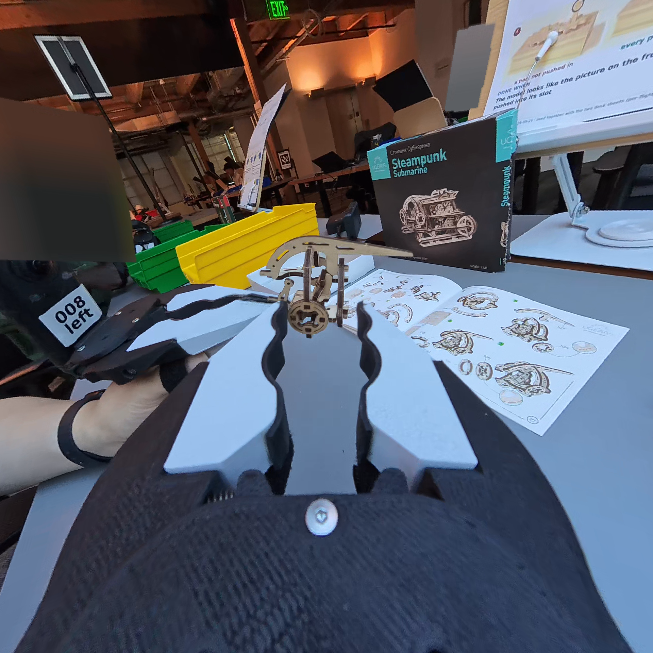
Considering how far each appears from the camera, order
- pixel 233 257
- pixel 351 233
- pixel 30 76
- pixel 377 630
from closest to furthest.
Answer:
pixel 377 630 < pixel 233 257 < pixel 351 233 < pixel 30 76

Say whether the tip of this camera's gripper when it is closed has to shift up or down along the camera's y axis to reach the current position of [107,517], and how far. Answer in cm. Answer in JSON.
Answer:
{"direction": "down", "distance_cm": 5.1}

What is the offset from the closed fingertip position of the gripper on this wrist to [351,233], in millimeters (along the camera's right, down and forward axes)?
(59, -203, 486)

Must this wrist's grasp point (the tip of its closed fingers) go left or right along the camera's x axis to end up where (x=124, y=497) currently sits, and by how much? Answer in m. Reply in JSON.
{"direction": "left", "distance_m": 0.040}

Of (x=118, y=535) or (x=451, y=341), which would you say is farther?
(x=451, y=341)

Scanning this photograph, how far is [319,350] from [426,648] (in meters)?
0.289

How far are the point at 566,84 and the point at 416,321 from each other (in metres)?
0.270

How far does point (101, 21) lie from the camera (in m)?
3.313

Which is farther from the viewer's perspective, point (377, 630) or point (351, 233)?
point (351, 233)

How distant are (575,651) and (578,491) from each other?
0.162m

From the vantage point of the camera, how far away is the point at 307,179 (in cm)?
285.2

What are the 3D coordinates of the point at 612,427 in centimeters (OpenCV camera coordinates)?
(17.9, 6.3, 17.2)

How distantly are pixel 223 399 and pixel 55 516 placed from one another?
293 millimetres

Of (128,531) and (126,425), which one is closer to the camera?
(128,531)

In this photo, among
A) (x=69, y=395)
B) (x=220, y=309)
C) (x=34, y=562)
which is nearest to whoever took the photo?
(x=220, y=309)

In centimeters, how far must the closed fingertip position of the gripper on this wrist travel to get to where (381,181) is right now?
34.3

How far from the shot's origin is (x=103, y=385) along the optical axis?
0.410m

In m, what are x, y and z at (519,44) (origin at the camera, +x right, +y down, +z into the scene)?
(0.208, -0.305, 0.296)

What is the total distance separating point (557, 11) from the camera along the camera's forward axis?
0.875ft

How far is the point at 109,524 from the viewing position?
5.3 centimetres

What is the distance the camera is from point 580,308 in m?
0.262

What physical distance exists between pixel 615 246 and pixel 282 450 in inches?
17.57

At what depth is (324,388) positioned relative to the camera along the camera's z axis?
0.271 metres

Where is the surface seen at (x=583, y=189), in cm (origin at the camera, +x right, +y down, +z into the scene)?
(155.0, -82.9, 165.5)

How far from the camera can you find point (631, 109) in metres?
0.235

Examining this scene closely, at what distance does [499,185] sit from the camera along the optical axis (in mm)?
296

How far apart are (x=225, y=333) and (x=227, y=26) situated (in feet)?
19.968
